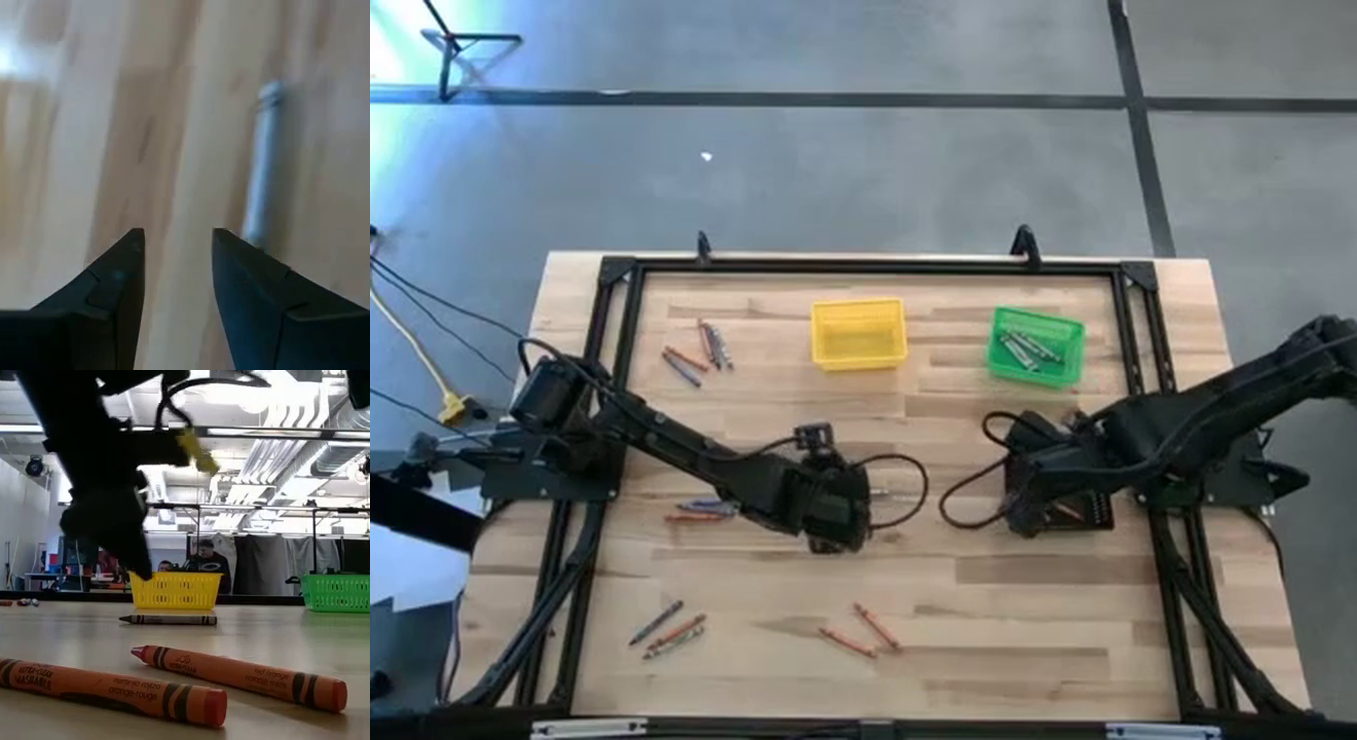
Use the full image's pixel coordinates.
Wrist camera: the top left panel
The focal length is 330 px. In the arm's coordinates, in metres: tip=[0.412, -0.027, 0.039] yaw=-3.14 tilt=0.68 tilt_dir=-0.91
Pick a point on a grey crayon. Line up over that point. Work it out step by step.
Grey crayon: at (262, 154)
Going straight down, the gripper lands at: (219, 245)
Gap right in the image ≈ 0.022 m
Gap up in the image ≈ 0.037 m
Image right, in the arm's axes = (cos(yaw), sin(yaw)) = (cos(-3.14), sin(-3.14)) = (-1.000, -0.002)
Image up, in the arm's axes = (-sin(yaw), cos(yaw)) = (0.002, -1.000)
Move = gap right × image right + gap up × image up = 0.022 × (-1.000, -0.002) + 0.037 × (0.002, -1.000) = (-0.022, -0.037) m
Goal = tip + move = (0.412, -0.027) + (-0.022, -0.037) = (0.390, -0.064) m
Distance to move = √((-0.022)² + (-0.037)²) = 0.043 m
Lined up already (within 0.02 m)? 0.043 ≥ 0.02, so no
